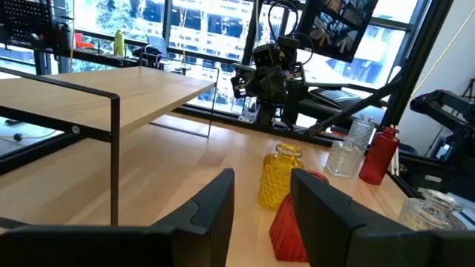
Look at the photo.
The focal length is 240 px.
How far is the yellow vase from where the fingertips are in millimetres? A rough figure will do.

About 267 mm from the yellow vase.

